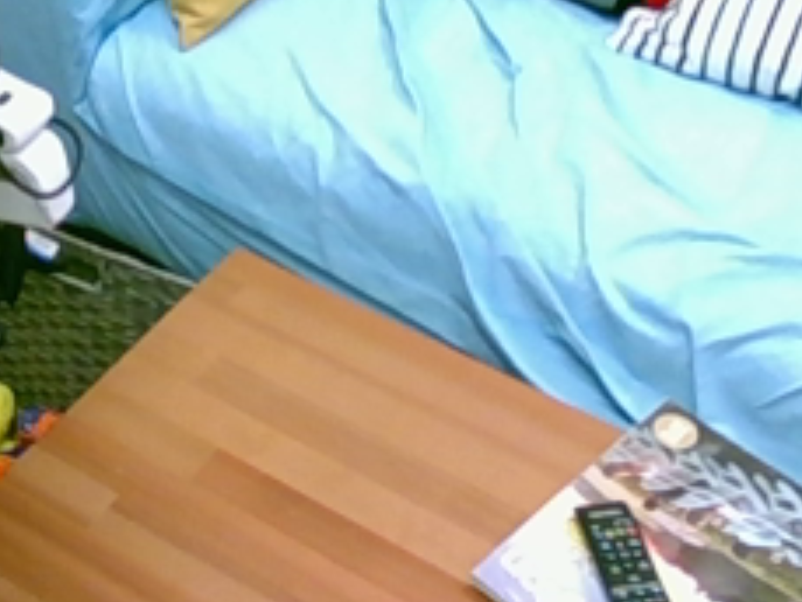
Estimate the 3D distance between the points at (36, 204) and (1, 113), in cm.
8.2
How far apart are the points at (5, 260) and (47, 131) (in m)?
0.132
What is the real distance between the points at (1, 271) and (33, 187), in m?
0.118
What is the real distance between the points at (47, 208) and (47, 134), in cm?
5.9
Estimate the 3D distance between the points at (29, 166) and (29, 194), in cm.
3.2
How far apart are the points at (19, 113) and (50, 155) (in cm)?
4.4
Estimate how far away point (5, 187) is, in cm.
112.8
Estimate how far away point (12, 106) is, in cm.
109.2
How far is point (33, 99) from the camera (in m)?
1.104
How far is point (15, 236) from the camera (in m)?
1.183
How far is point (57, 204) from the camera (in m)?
1.127
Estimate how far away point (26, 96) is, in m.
1.106
